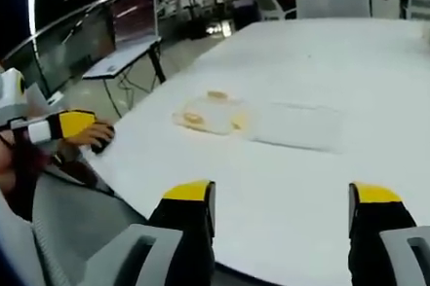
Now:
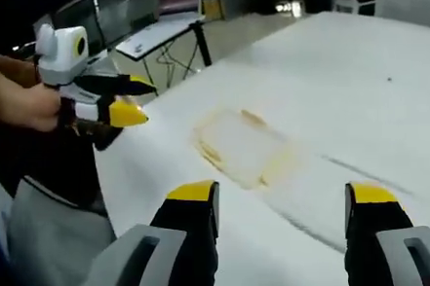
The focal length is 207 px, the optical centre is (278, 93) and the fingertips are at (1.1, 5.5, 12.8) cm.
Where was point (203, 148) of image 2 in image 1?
[186, 118]
